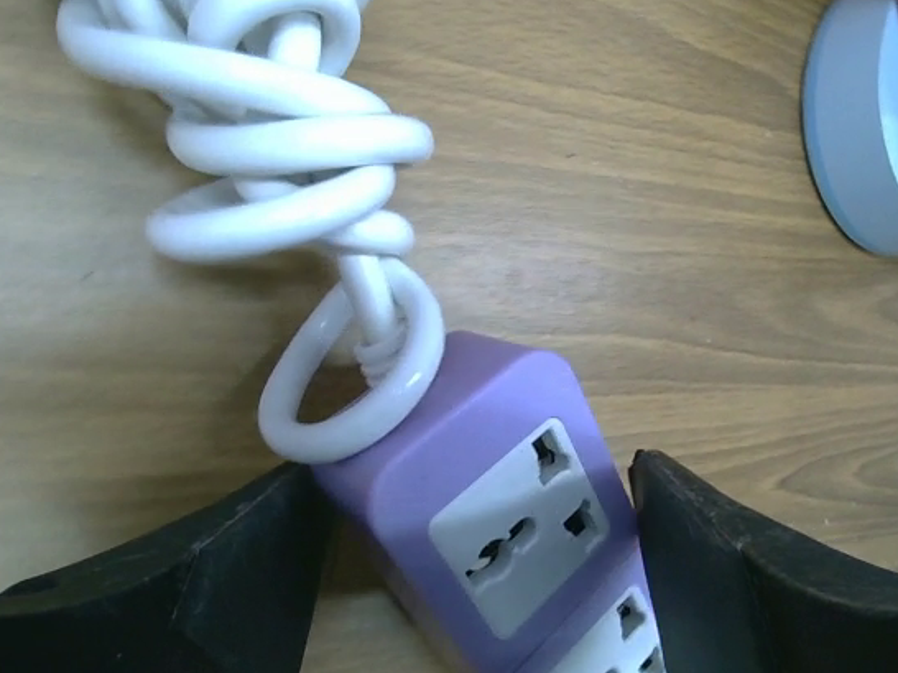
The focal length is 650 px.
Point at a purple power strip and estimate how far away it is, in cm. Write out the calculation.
Pixel: (495, 392)
Edges: (400, 585), (585, 400)
Apparent span = √((585 − 400)² + (585 − 400)²) = 262 px
Actual span ≈ 4.9 cm
Distance from the camera = focal length × actual span / apparent span = 650 × 4.9 / 262 = 12.2 cm
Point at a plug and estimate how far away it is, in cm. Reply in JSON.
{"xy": [872, 132], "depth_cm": 20.2}
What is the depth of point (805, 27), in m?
0.219
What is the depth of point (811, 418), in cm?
23.7
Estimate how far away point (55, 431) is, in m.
0.126
